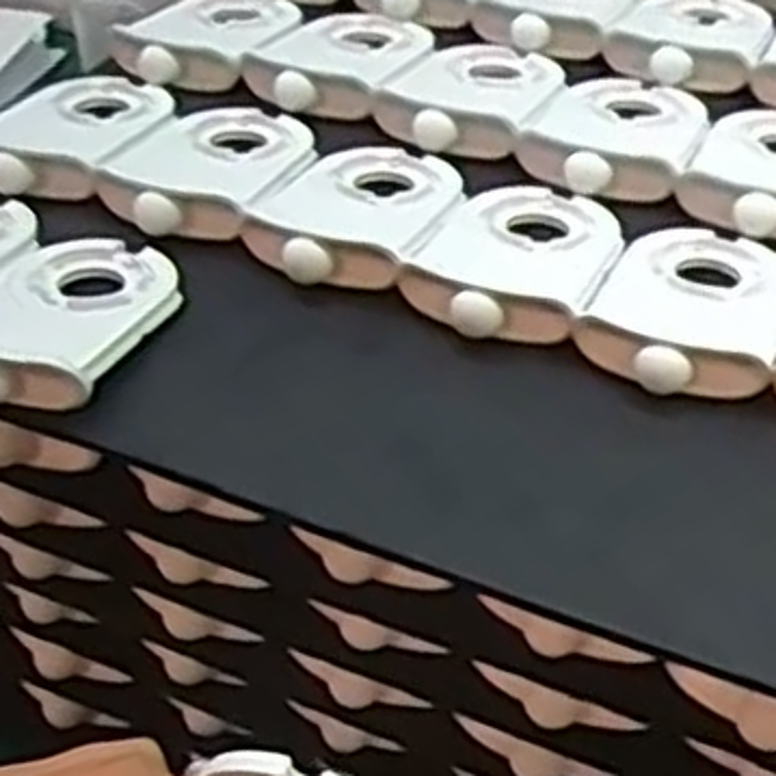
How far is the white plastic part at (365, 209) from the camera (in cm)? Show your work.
Opposite edges: (247, 213), (447, 212)
Real size ≈ 6.8 cm
Apparent size = √((447 − 247)² + (213 − 212)²) = 200 px
Focal length ≈ 1430 px
Distance = focal length × real size ÷ apparent size = 1430 × 6.8 ÷ 200 = 48.6 cm
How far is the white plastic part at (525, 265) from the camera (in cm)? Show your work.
Opposite edges: (405, 262), (615, 262)
Real size ≈ 6.8 cm
Apparent size = 615 − 405 = 210 px
Distance = focal length × real size ÷ apparent size = 1430 × 6.8 ÷ 210 = 46.3 cm
